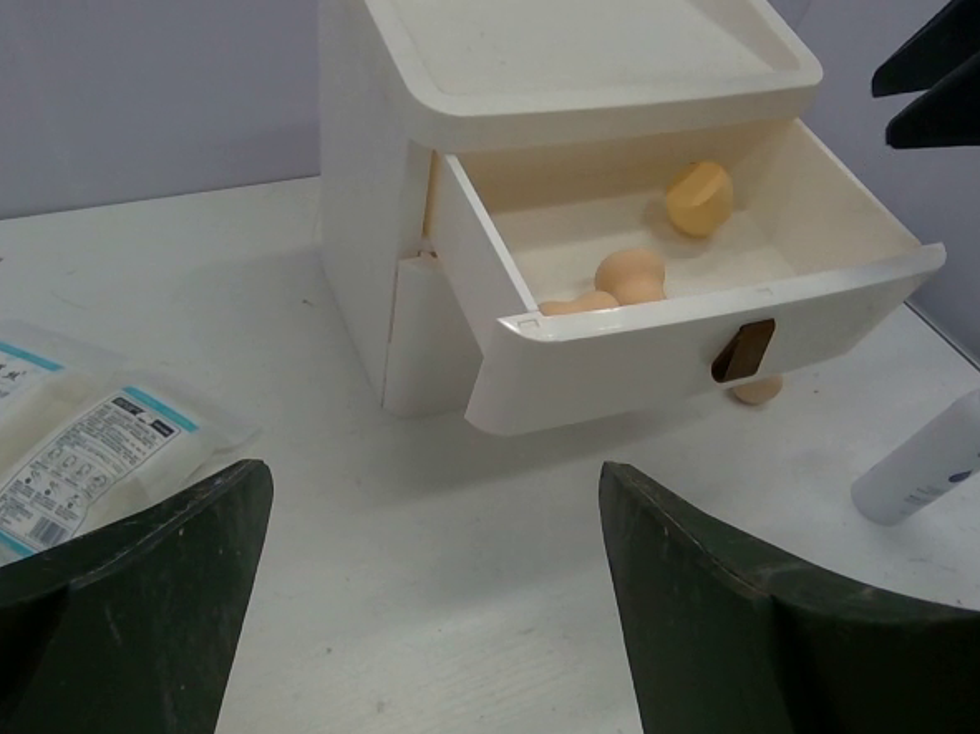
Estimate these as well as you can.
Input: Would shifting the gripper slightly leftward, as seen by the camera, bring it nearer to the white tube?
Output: no
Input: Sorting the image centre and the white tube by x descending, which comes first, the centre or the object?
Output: the object
